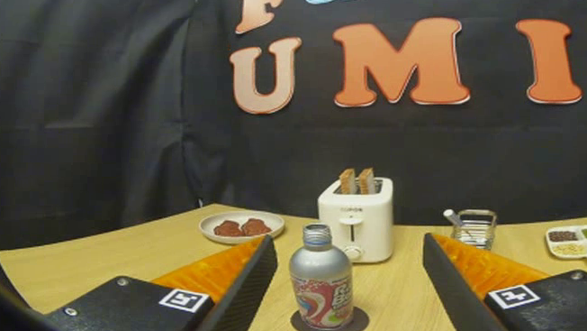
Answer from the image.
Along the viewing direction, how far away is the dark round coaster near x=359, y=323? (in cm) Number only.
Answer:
33.5
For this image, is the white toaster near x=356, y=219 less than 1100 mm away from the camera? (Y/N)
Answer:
Y
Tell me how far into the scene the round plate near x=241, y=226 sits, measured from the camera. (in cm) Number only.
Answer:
73.9
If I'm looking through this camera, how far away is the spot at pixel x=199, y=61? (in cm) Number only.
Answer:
106.0
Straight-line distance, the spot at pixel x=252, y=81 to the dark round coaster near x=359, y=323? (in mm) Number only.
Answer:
859
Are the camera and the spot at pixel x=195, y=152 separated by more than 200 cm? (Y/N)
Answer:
N
